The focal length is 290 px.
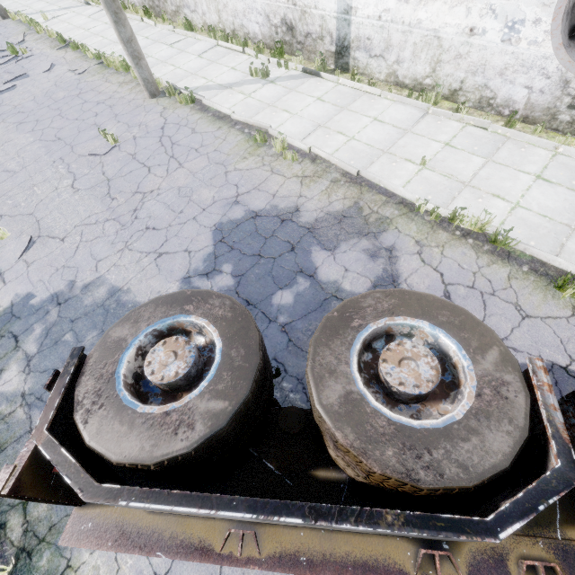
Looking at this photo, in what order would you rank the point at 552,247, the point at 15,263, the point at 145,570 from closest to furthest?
1. the point at 145,570
2. the point at 552,247
3. the point at 15,263

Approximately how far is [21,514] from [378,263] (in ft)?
21.6

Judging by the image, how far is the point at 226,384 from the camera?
5.93 ft

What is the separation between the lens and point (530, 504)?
126 cm

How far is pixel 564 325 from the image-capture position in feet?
14.5

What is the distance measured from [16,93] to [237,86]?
9.14 metres

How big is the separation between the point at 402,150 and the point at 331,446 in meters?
7.13

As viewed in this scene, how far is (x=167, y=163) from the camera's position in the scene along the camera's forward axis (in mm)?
7715

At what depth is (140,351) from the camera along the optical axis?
2.13 metres

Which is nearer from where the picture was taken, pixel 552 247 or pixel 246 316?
pixel 246 316

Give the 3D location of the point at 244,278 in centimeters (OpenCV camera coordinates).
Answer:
(-82, -18, 553)

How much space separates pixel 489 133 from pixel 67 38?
1860 cm

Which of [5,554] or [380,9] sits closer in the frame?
[5,554]

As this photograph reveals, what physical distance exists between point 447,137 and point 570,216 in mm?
3152

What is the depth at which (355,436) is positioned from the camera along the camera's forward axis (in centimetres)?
154

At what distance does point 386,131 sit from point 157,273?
6552 mm

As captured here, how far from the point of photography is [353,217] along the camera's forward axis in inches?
236

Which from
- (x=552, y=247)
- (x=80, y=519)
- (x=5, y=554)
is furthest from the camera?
(x=552, y=247)

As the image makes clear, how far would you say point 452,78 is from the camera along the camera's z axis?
24.1 feet

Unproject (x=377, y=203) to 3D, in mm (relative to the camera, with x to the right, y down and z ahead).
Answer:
(1925, -1791, 6129)

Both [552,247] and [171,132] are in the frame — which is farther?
[171,132]

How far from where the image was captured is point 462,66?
7035 millimetres

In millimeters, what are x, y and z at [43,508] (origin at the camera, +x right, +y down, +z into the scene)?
(-3344, 3024, 3941)
